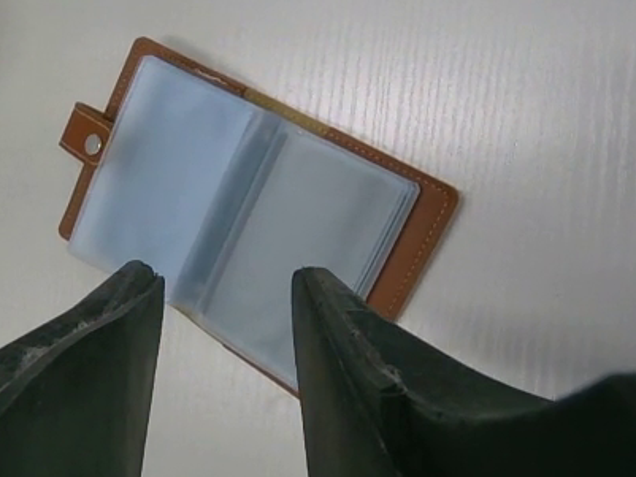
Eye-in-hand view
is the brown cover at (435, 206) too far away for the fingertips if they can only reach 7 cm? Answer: yes
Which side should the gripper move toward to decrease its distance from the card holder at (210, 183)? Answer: left
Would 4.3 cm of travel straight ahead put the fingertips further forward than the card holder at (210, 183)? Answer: no
